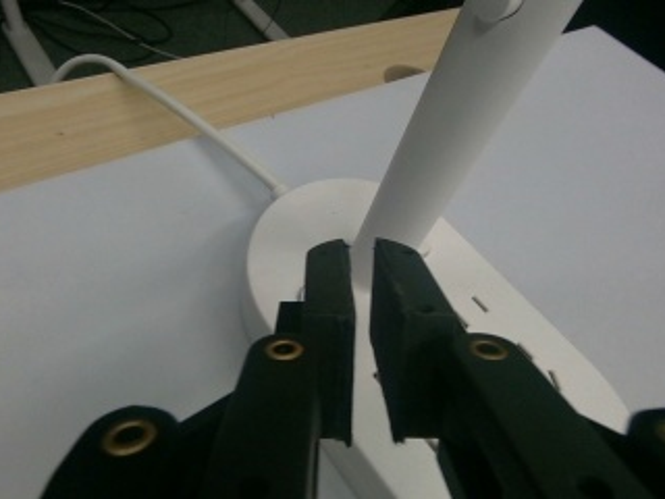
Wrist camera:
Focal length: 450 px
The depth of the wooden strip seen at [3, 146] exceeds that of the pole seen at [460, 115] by 12.7 cm.
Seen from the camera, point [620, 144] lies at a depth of 34.3 cm.
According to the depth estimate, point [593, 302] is 24.5 cm from the camera.
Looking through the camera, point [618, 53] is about 43.6 cm away.
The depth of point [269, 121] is 26.8 cm.
